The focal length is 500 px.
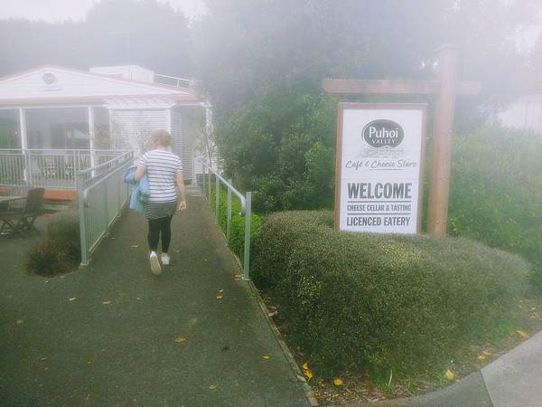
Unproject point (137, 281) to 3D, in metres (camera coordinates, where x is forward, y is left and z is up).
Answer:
(5.27, 1.40, -0.82)

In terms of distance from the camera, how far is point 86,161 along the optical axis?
506 inches

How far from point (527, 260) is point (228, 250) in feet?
11.9

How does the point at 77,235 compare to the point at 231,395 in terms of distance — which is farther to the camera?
the point at 77,235

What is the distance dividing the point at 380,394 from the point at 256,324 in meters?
1.31

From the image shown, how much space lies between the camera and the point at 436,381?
135 inches

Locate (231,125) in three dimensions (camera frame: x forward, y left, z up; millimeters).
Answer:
(8469, 666, 1324)

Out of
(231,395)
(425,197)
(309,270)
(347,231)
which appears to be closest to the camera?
(231,395)

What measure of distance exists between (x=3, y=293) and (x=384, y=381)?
3.78m

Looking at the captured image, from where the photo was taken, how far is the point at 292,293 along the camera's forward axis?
4164mm

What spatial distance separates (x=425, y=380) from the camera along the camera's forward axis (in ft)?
11.3

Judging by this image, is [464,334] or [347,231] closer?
[464,334]

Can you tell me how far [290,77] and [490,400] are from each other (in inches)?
237

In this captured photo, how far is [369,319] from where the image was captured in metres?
3.33

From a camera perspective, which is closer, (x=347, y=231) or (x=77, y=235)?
(x=347, y=231)

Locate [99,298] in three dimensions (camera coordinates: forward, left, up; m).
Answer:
(4.76, 1.63, -0.91)

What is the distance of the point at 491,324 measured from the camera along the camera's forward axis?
3.89 m

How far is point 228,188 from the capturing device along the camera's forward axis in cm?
658

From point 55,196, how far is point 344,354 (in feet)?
37.3

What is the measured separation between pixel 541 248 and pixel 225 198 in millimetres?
5517

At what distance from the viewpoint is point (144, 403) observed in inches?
119

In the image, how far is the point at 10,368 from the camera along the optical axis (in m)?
3.40

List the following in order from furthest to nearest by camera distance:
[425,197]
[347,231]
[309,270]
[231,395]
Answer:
[425,197], [347,231], [309,270], [231,395]
